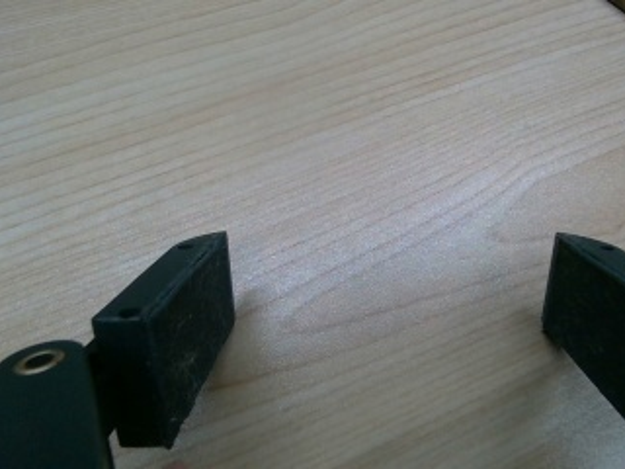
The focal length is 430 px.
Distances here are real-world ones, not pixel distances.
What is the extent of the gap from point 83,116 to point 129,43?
36 millimetres

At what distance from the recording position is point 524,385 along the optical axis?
0.10 metres

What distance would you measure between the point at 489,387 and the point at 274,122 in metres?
0.10

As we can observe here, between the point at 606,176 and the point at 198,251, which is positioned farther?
the point at 606,176

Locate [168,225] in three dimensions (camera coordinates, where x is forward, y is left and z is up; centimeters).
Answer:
(12.6, 4.1, 0.3)

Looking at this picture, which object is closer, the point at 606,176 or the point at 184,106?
the point at 606,176

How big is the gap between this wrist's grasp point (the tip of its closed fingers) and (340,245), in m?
0.01

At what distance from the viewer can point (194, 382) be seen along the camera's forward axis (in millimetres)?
79

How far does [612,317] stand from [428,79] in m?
0.11

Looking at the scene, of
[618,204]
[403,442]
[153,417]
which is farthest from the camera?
[618,204]

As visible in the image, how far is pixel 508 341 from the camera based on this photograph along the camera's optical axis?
104 millimetres

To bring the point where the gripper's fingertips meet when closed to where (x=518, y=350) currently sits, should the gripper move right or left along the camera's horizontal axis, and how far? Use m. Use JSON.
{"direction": "right", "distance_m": 0.033}

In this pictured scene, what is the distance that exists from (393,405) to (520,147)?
0.09m

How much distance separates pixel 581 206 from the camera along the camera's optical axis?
120mm

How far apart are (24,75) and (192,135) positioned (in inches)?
2.76

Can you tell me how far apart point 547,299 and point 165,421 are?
0.09 metres

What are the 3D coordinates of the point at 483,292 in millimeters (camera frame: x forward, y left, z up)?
(110, -46, -16)

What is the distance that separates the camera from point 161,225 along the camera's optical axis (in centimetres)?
12.6

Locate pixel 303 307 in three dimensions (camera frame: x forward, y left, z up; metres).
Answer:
(0.112, 0.002, -0.019)

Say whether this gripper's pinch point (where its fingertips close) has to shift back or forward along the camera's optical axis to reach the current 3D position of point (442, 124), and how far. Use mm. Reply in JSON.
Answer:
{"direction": "forward", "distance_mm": 25}

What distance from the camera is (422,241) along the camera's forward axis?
0.12 metres

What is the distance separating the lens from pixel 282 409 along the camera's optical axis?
0.331ft

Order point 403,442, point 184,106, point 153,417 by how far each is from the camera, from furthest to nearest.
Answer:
point 184,106, point 403,442, point 153,417

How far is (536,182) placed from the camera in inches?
4.93

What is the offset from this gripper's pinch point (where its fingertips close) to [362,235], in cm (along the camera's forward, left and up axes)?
(0.8, 0.5, 0.7)

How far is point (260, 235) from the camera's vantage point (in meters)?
0.12
